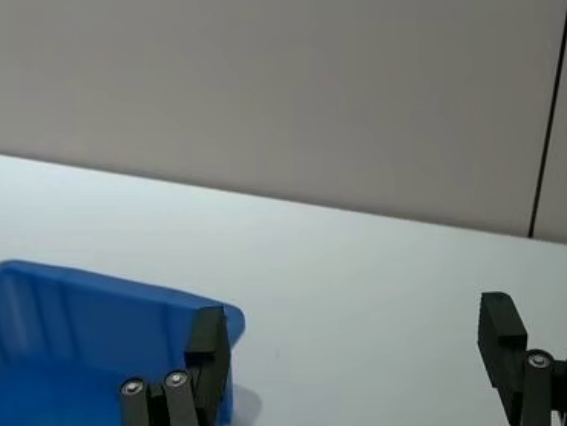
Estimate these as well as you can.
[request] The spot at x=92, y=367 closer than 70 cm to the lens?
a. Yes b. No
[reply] a
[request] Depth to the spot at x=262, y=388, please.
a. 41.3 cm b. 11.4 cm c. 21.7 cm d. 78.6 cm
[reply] a
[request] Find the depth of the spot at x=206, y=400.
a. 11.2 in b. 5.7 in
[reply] b
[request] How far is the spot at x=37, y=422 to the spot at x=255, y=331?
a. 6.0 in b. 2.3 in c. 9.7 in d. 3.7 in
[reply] a
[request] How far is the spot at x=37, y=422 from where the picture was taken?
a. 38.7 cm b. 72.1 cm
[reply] a
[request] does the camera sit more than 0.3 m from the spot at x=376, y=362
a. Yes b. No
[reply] a
